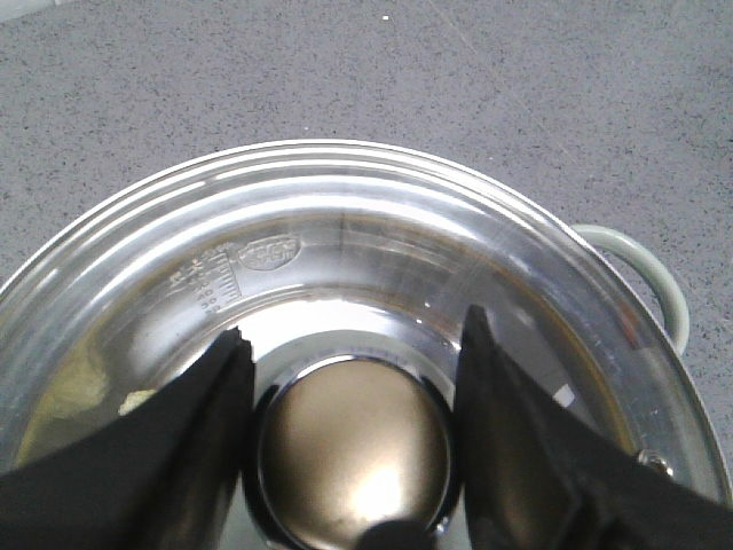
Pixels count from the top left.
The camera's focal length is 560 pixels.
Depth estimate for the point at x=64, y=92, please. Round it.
41 cm

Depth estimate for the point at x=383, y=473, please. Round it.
10 cm

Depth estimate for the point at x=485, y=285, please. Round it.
18 cm

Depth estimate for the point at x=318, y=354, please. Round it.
12 cm

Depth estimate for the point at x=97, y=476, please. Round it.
7 cm

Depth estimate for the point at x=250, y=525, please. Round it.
10 cm

